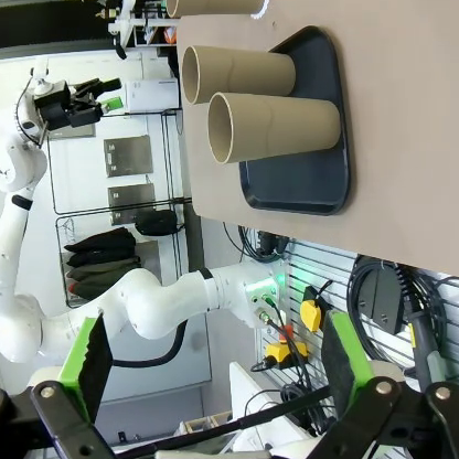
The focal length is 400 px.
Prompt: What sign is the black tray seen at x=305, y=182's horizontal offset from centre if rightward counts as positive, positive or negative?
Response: positive

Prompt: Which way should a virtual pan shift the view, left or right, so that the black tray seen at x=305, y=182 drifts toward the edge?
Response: left

